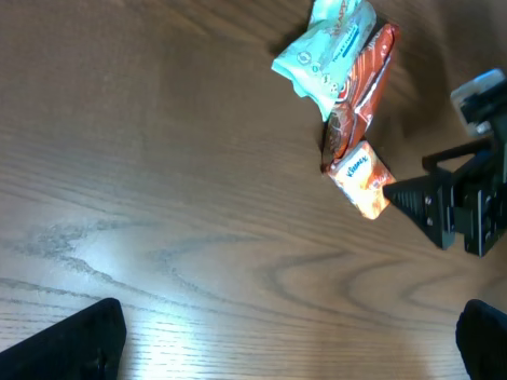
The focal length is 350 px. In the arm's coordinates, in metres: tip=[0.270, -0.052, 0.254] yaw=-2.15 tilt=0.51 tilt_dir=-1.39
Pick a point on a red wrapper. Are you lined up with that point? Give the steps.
Red wrapper: at (359, 96)
Going straight down, the gripper lands at: (183, 200)
Gap right in the image ≈ 0.177 m
Gap up in the image ≈ 0.107 m
Image right, in the arm's axes = (cos(yaw), sin(yaw)) = (cos(-2.15), sin(-2.15)) = (-0.547, -0.837)
Image up, in the arm's axes = (-sin(yaw), cos(yaw)) = (0.837, -0.547)
Move = gap right * image right + gap up * image up = 0.177 * (-0.547, -0.837) + 0.107 * (0.837, -0.547) = (-0.007, -0.207) m
Target = tip + move = (0.270, -0.052) + (-0.007, -0.207) = (0.263, -0.259) m
Distance to move = sqrt((-0.007)^2 + (-0.207)^2) = 0.207 m
Lined up (within 0.02 m)? 0.207 >= 0.02, so no
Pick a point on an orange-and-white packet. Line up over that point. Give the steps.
Orange-and-white packet: at (359, 174)
Going straight down, the gripper lands at: (183, 200)
Gap right in the image ≈ 0.177 m
Gap up in the image ≈ 0.026 m
Image right, in the arm's axes = (cos(yaw), sin(yaw)) = (cos(-2.15), sin(-2.15)) = (-0.547, -0.837)
Image up, in the arm's axes = (-sin(yaw), cos(yaw)) = (0.837, -0.547)
Move = gap right * image right + gap up * image up = 0.177 * (-0.547, -0.837) + 0.026 * (0.837, -0.547) = (-0.075, -0.162) m
Target = tip + move = (0.270, -0.052) + (-0.075, -0.162) = (0.195, -0.214) m
Distance to move = sqrt((-0.075)^2 + (-0.162)^2) = 0.179 m
Already lined up (within 0.02 m)? 0.179 >= 0.02, so no
